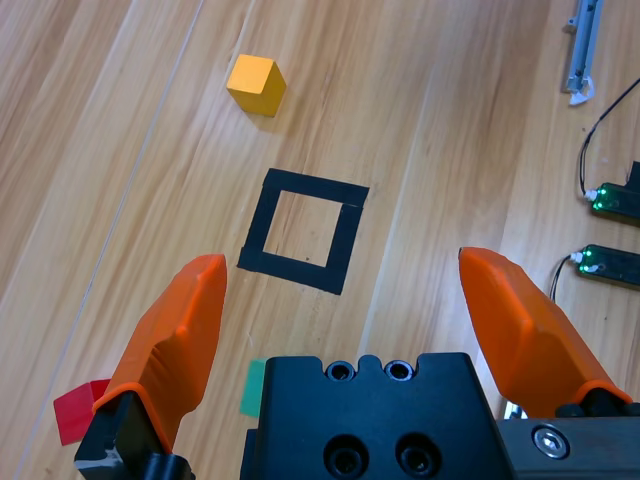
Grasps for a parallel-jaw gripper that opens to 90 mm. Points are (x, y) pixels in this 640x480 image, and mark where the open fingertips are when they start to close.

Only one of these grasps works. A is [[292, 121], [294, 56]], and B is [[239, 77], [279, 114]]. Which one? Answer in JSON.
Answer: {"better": "B", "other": "slips"}

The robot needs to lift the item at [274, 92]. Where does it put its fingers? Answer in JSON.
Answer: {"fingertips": [[232, 108], [292, 79]]}

